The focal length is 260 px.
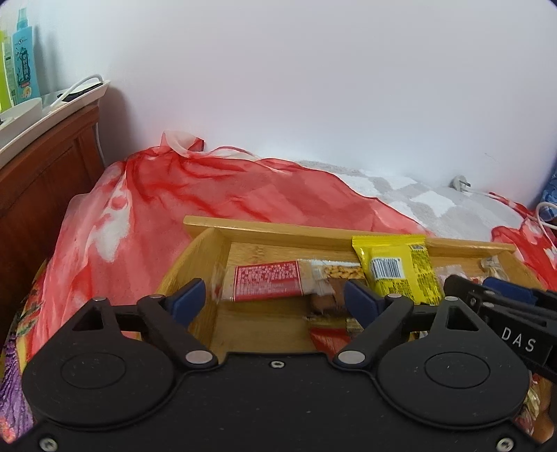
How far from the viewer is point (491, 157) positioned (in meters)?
0.375

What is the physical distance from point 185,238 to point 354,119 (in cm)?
30.2

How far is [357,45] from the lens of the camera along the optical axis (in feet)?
0.961

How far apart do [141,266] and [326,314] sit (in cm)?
16.1

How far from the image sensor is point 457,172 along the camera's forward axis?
409mm

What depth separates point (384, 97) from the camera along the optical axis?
341mm

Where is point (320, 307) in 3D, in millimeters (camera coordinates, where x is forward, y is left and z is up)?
(166, -29, -59)

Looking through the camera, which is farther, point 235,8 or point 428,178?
point 428,178

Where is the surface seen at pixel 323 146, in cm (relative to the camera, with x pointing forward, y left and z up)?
(40.5, -7.6, 11.8)

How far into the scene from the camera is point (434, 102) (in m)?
0.331

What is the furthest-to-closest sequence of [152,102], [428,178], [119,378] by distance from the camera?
[428,178]
[152,102]
[119,378]

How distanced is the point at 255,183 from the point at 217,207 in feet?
0.197

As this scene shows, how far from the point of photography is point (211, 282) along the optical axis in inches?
7.21

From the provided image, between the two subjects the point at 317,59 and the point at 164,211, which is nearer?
the point at 164,211

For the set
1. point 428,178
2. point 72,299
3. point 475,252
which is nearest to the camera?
point 72,299

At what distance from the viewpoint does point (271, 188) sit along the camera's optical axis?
1.002 ft

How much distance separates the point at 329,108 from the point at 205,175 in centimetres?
20.9

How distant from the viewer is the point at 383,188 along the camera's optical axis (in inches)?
13.53

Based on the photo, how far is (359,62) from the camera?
310 mm

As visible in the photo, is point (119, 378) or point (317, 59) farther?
point (317, 59)

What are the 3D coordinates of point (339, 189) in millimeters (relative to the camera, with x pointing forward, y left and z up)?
(318, -79, 37)

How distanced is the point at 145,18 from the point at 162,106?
0.157 m

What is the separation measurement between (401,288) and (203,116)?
1.196 feet
